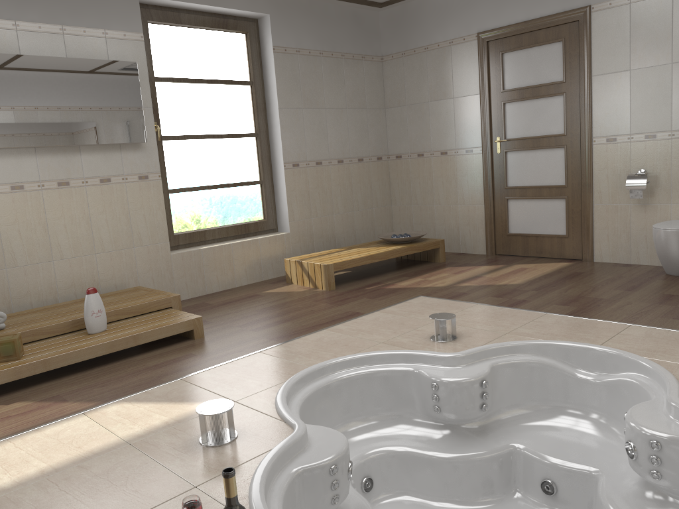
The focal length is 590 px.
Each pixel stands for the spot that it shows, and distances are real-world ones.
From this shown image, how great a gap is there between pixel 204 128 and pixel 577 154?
326cm

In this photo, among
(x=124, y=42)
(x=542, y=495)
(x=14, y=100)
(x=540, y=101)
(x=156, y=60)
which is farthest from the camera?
(x=540, y=101)

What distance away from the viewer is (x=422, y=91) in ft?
20.1

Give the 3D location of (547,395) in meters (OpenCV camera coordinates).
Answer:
(1.08, 0.74, 3.07)

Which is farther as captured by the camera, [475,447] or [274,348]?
[274,348]

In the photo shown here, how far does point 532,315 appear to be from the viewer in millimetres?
3648

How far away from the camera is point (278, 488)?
6.60 feet

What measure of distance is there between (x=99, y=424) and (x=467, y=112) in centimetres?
451

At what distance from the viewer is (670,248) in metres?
4.25

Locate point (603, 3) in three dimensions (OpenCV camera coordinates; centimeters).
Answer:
(212, -202, 473)

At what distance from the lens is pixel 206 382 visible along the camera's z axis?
295 centimetres

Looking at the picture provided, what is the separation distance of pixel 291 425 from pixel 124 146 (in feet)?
9.79

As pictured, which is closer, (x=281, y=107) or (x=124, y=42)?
(x=124, y=42)

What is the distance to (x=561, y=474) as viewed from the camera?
269cm

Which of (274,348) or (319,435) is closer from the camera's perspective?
(319,435)

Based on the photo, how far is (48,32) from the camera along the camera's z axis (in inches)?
160

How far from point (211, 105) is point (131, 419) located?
11.0ft

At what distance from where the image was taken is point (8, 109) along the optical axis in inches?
152

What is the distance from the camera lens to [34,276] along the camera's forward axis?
13.4 feet

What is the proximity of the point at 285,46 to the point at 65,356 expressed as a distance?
3.56 meters

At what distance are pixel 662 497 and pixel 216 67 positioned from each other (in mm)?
4579

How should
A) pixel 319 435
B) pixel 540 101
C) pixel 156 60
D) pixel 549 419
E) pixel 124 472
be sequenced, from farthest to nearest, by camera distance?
pixel 540 101, pixel 156 60, pixel 549 419, pixel 319 435, pixel 124 472

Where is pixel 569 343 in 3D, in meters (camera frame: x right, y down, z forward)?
(1.19, 0.46, 3.03)
